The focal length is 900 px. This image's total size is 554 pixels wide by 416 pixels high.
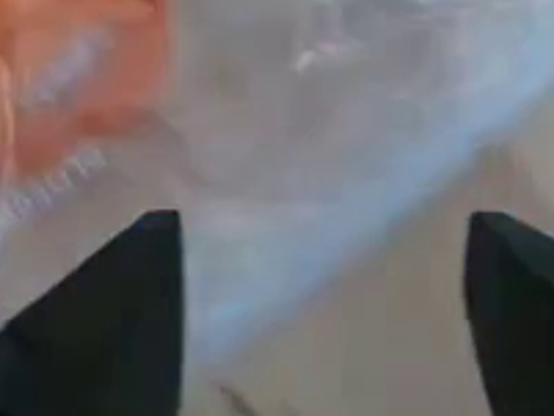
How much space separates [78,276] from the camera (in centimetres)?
8.5

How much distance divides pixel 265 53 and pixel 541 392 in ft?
0.327

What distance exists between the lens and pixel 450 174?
168 millimetres

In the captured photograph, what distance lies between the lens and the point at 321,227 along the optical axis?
164 millimetres

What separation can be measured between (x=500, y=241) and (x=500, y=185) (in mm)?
73

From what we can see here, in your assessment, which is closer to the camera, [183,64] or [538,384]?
[538,384]

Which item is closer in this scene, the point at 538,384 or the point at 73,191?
the point at 538,384

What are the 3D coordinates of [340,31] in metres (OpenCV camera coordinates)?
(0.012, -0.035, 0.176)

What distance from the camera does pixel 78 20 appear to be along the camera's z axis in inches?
6.24

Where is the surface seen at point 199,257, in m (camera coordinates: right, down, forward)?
(-0.014, 0.008, 0.160)

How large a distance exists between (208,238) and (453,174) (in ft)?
0.154

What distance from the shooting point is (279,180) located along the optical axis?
16.6 cm

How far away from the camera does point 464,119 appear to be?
17.1 cm

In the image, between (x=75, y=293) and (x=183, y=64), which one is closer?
(x=75, y=293)

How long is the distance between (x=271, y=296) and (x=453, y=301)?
3.2cm

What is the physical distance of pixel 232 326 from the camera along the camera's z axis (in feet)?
0.516

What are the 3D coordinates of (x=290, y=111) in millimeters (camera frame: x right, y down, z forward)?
(3, -19, 170)

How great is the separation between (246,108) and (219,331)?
4.2cm

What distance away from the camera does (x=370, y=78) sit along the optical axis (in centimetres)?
17.3

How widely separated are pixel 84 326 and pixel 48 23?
0.315 ft

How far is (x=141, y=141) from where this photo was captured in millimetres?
166
